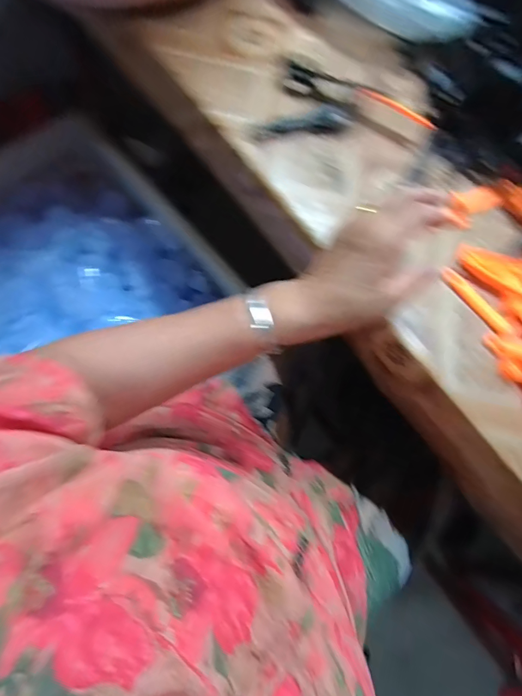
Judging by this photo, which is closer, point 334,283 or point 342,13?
point 334,283

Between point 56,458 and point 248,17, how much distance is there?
0.518 m

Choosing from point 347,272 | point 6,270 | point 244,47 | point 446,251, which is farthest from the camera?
point 6,270

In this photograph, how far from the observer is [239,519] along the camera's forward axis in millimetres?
248

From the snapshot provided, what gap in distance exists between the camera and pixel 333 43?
437 millimetres

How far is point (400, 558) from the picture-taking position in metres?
0.428

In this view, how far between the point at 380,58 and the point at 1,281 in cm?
68.0

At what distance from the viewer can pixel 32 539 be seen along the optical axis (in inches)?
6.57

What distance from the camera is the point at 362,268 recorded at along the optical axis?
10.90 inches

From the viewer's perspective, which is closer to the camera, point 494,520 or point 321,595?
point 321,595

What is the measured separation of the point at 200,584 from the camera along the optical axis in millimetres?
212

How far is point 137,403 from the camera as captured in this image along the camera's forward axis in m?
0.300

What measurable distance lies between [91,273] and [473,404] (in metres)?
0.613

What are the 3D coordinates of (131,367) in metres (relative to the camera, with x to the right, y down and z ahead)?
(-0.099, 0.015, 0.280)

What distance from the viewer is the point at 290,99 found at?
0.403 metres

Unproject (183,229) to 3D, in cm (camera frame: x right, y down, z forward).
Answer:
(-16.6, -25.5, 79.5)

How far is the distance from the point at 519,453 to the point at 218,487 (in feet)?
0.851

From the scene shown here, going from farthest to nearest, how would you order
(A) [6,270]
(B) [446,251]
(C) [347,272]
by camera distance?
(A) [6,270]
(B) [446,251]
(C) [347,272]

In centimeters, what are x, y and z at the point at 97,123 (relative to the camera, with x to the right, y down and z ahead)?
(-40.6, -55.7, 91.4)

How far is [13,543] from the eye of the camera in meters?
0.160

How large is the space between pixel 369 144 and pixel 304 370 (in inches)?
11.04

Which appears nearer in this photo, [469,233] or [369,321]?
[369,321]

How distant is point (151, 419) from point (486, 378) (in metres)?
0.346
